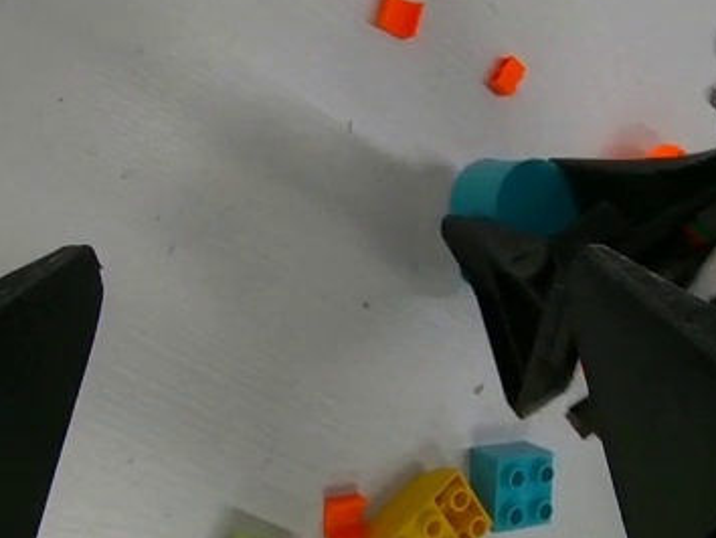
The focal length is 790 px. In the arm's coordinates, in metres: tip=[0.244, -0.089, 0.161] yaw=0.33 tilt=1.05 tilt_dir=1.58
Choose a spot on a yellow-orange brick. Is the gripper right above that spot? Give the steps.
Yellow-orange brick: at (427, 528)
Going straight down, the gripper lands at: (138, 251)
Gap right in the picture ≈ 0.111 m
Gap up in the picture ≈ -0.111 m
Picture right, in the arm's axes = (cos(yaw), sin(yaw)) = (cos(0.33), sin(0.33)) = (0.946, 0.324)
Picture up, in the arm's axes = (-sin(yaw), cos(yaw)) = (-0.324, 0.946)
Move = gap right × picture right + gap up × picture up = 0.111 × (0.946, 0.324) + (-0.111) × (-0.324, 0.946) = (0.141, -0.069) m
Target = tip + move = (0.244, -0.089) + (0.141, -0.069) = (0.385, -0.158) m
Distance to move = √(0.141² + (-0.069)²) = 0.157 m
Lined up (within 0.02 m)? 0.157 ≥ 0.02, so no
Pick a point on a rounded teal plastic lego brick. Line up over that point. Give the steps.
Rounded teal plastic lego brick: at (522, 195)
Going straight down, the gripper lands at: (138, 251)
Gap right in the picture ≈ 0.130 m
Gap up in the picture ≈ 0.020 m
Picture right, in the arm's axes = (cos(yaw), sin(yaw)) = (cos(0.33), sin(0.33)) = (0.946, 0.324)
Picture up, in the arm's axes = (-sin(yaw), cos(yaw)) = (-0.324, 0.946)
Move = gap right × picture right + gap up × picture up = 0.130 × (0.946, 0.324) + 0.020 × (-0.324, 0.946) = (0.116, 0.061) m
Target = tip + move = (0.244, -0.089) + (0.116, 0.061) = (0.360, -0.028) m
Distance to move = √(0.116² + 0.061²) = 0.131 m
Lined up before moving (within 0.02 m)? 0.131 ≥ 0.02, so no
